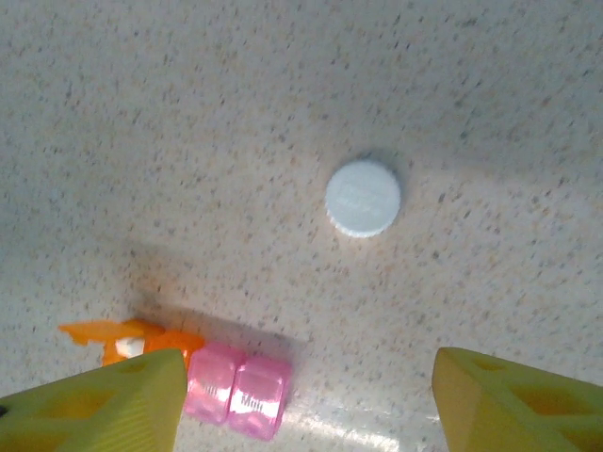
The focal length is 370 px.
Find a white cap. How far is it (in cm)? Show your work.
Pixel: (363, 198)
Edges: (363, 160), (363, 236)
Size in pixels = 236 - 160 = 76 px
Actual size ≈ 4.2 cm
Depth = focal length * actual size / size in pixels = 370 * 4.2 / 76 = 20.4 cm
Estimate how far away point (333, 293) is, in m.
0.217
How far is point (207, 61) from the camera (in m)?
0.229
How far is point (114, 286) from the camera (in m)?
0.246
